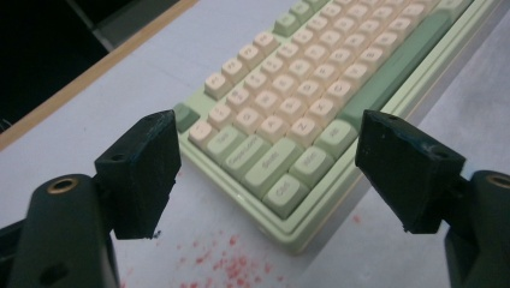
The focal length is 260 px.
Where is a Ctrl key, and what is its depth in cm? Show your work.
Location: (285, 195)
Edge pixels: (272, 211), (298, 180)
Span in the image = √((298 − 272)² + (211 − 180)²) = 40 px
True span ≈ 2.2 cm
Distance from the camera = focal length × true span / span in the image = 260 × 2.2 / 40 = 14.3 cm
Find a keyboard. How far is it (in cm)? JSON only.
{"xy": [349, 57], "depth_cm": 18.8}
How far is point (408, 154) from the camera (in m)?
0.08
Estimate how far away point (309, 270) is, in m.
0.14
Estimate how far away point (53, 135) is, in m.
0.30
